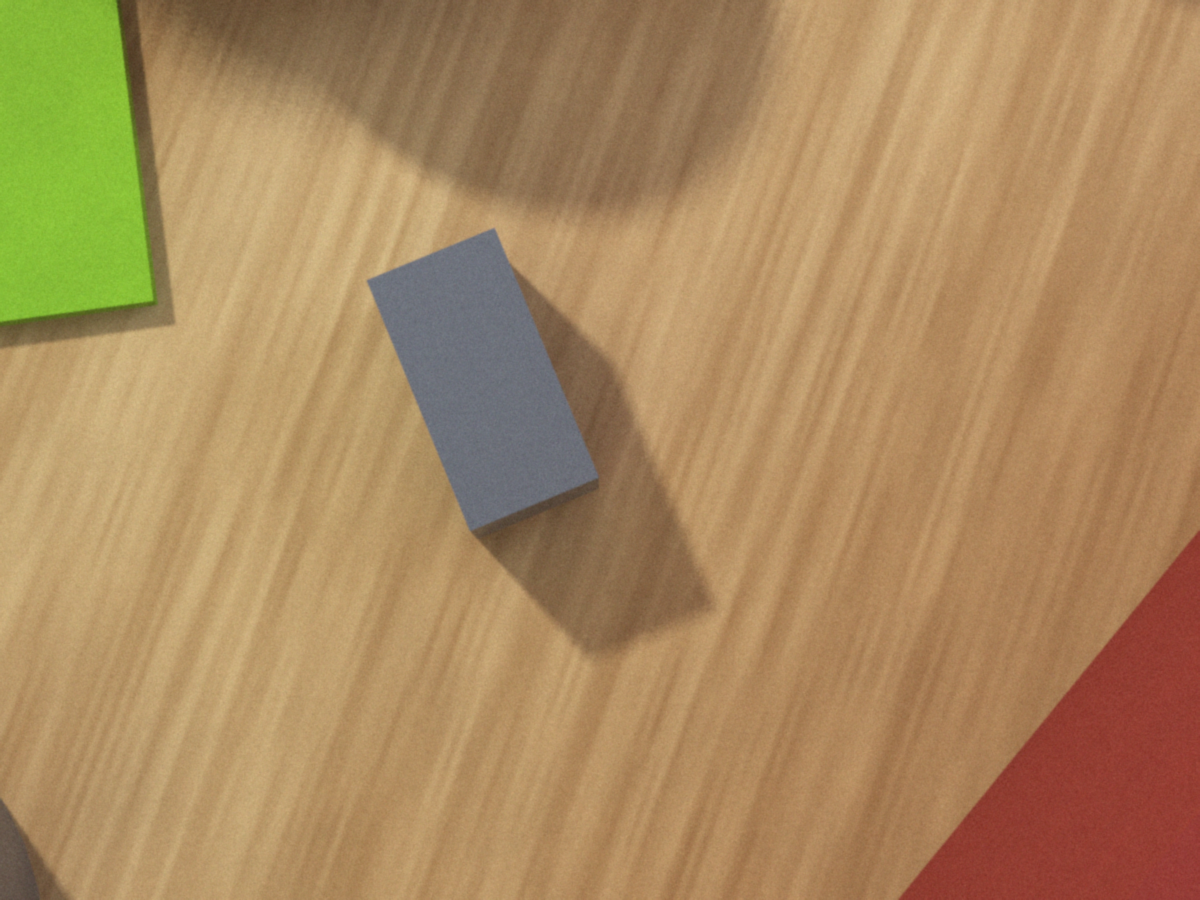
Input: What is the distance between the camera and the block seen at (484, 383) (cm)?
Output: 36.0 centimeters
Input: Looking at this photo, what's the depth of point (1038, 727) (cm)?
Output: 37.9 centimeters
Input: how far point (1038, 727) from the block seen at (484, 383)
Give it in cm.
Output: 10.4 centimeters
Input: please estimate depth for point (185, 115)
Give it in cm.
Output: 38.8 centimeters
Input: Point (975, 804) — depth (cm)?
Output: 37.8 centimeters
